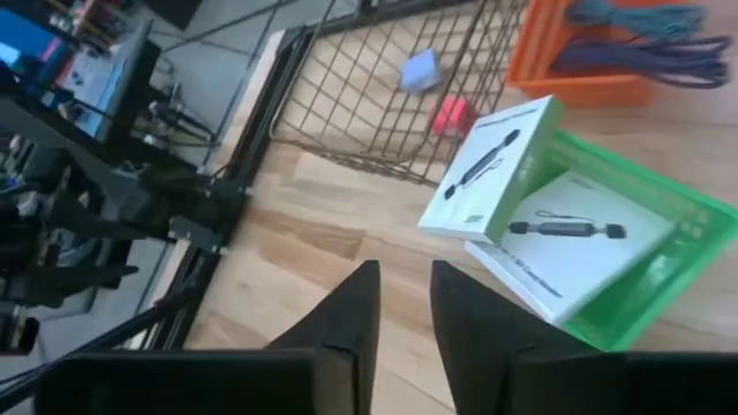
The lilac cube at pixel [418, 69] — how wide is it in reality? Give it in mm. 47 mm
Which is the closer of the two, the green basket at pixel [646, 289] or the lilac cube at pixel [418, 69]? The green basket
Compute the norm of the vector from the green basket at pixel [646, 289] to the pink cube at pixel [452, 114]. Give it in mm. 231 mm
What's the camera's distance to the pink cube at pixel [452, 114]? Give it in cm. 38.9 cm
